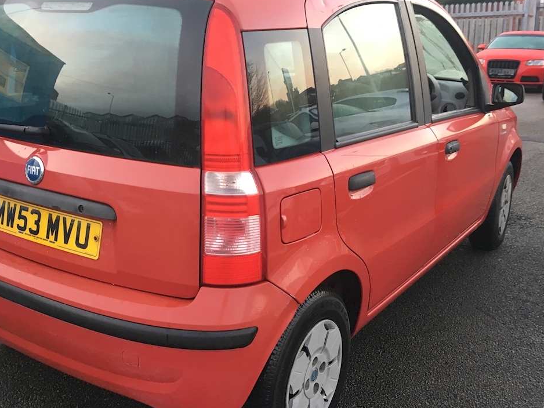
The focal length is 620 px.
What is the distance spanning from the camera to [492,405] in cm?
266

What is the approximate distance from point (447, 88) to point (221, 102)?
225 cm

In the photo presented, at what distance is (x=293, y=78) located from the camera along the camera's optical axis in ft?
6.78

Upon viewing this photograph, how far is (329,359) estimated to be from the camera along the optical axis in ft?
7.73

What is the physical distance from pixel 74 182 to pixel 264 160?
2.05 ft

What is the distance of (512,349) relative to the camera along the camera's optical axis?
3.13m

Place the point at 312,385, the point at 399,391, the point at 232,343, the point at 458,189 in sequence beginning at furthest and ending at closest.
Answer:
1. the point at 458,189
2. the point at 399,391
3. the point at 312,385
4. the point at 232,343

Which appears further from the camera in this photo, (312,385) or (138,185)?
(312,385)

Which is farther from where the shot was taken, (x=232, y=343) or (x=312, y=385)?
(x=312, y=385)

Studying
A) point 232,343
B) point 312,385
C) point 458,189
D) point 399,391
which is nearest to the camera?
point 232,343

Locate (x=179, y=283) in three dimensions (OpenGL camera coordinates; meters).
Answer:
(-0.28, -0.25, -1.88)

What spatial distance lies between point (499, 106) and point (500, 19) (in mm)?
18955

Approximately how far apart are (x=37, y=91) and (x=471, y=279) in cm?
292

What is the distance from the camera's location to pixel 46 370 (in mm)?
2773

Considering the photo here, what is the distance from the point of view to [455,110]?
3.31 m

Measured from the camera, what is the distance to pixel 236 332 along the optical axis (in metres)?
1.85

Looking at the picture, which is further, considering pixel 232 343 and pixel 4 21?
pixel 4 21

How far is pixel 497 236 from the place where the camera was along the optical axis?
438cm

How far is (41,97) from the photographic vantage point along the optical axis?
6.97 feet

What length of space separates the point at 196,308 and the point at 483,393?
5.09ft

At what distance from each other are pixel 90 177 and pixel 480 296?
2.63 metres

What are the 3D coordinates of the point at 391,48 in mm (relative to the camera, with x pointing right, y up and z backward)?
(519, 678, -2728)

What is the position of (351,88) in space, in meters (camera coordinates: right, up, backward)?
(0.31, 0.44, -2.39)
